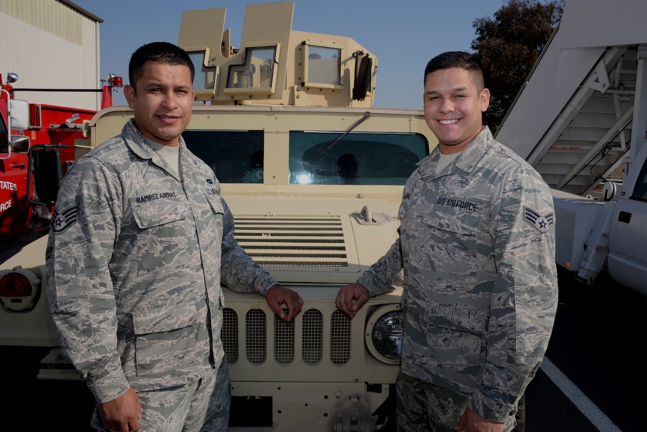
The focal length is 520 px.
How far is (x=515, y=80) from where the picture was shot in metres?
14.3

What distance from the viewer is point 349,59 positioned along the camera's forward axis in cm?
465

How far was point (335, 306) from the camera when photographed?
2.14m

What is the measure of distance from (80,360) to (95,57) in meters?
23.6

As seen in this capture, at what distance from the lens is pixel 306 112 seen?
367cm

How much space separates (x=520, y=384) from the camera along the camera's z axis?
5.33ft

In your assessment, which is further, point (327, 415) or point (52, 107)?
point (52, 107)

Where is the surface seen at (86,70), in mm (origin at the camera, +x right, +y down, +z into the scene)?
(-9890, -6067, 21837)

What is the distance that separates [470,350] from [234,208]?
71.0 inches

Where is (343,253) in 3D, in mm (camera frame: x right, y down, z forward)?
(98, 185, 2540)

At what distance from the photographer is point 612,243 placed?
4755 millimetres

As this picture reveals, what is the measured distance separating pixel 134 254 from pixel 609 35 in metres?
5.71

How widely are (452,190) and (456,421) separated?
827 mm

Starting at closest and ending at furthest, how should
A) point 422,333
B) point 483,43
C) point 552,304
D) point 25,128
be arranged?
point 552,304 → point 422,333 → point 25,128 → point 483,43

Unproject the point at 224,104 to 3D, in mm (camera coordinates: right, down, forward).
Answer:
(-913, -1025, 4797)

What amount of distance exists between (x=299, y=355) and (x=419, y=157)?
6.45 ft

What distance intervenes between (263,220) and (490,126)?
13.4m

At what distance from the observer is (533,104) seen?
694 centimetres

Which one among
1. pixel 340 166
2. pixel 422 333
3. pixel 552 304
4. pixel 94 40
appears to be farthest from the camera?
pixel 94 40

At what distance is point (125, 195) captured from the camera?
1734mm

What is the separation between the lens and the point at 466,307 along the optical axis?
1835mm

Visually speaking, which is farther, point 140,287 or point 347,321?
point 347,321

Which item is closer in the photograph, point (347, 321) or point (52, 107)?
point (347, 321)
